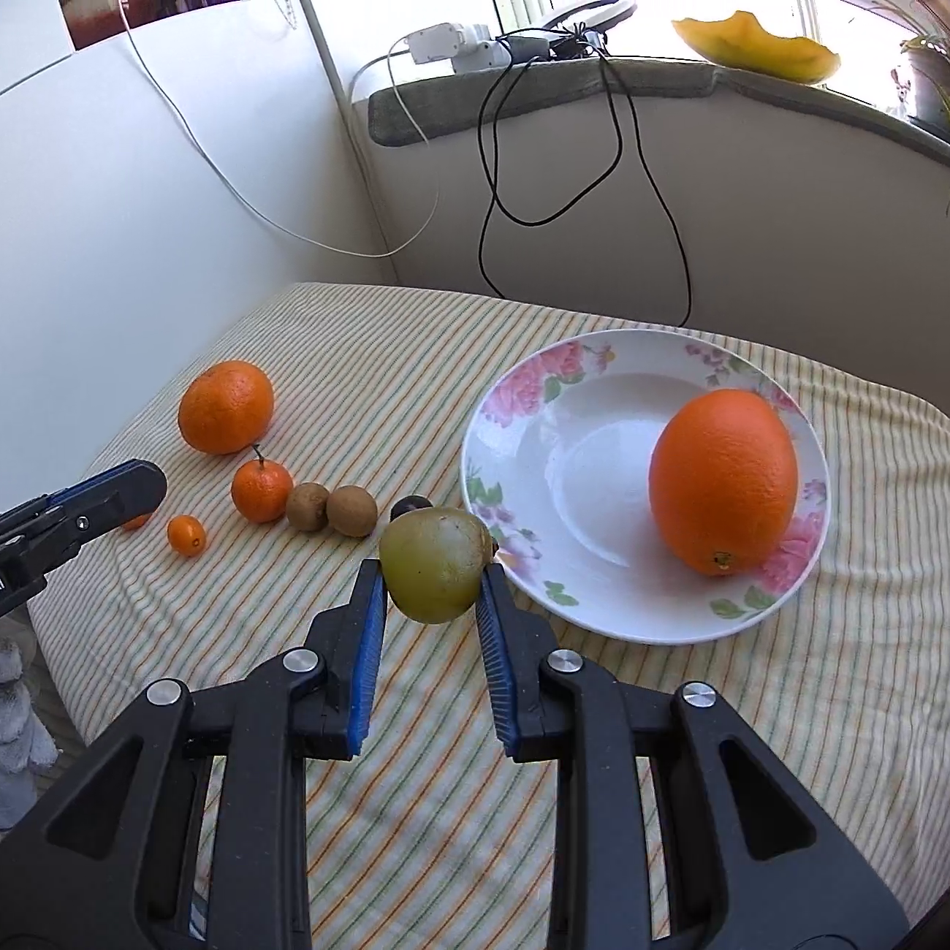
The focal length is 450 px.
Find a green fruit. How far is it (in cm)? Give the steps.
Pixel: (435, 563)
Edge pixels: (410, 619), (450, 507)
Size in pixels = sqrt((450 - 410)^2 + (619 - 507)^2) = 119 px
True size ≈ 3.0 cm
Distance = focal length * true size / size in pixels = 450 * 3.0 / 119 = 11.3 cm
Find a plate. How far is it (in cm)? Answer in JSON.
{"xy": [579, 616], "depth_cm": 14.2}
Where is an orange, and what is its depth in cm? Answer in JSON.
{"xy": [723, 483], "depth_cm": 12.7}
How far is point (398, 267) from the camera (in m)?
0.632
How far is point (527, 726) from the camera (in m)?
0.065
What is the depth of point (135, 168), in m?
0.302
